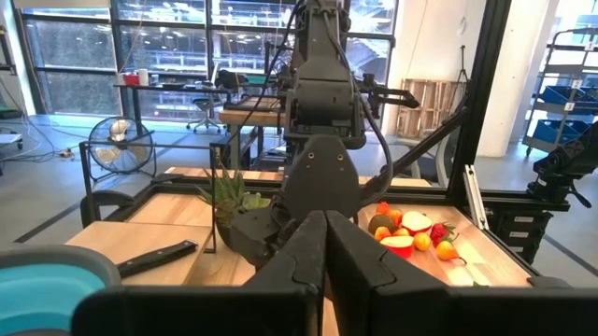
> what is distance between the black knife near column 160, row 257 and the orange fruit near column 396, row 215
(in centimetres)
44.1 cm
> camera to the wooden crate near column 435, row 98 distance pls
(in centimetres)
441.3 cm
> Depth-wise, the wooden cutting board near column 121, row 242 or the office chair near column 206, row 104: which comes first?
the wooden cutting board
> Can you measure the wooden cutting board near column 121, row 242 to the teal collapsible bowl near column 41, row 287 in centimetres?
16.1 cm
